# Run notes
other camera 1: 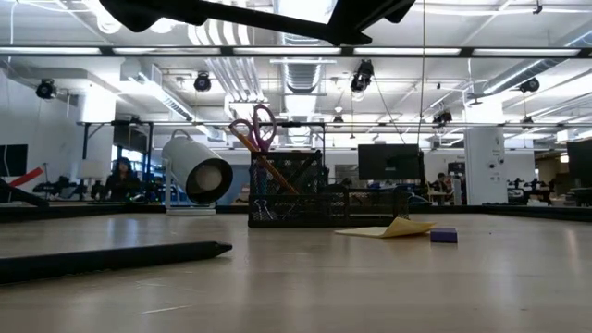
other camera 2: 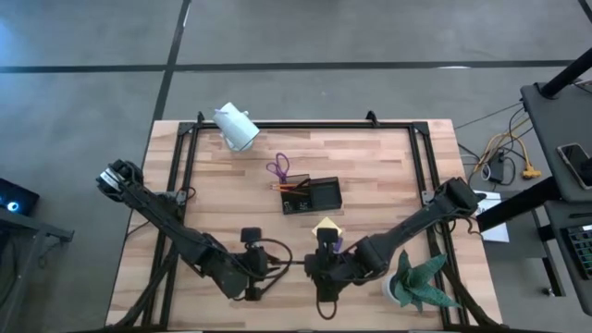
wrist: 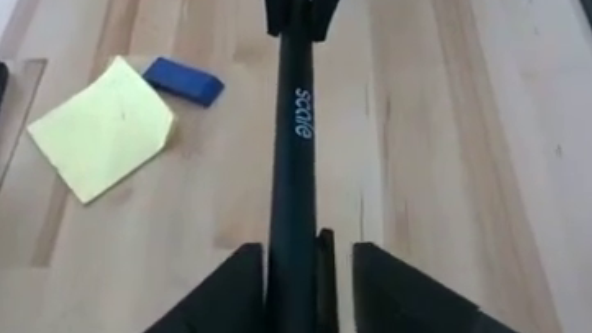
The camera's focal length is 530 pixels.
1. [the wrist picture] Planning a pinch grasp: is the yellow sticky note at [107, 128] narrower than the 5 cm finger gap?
no
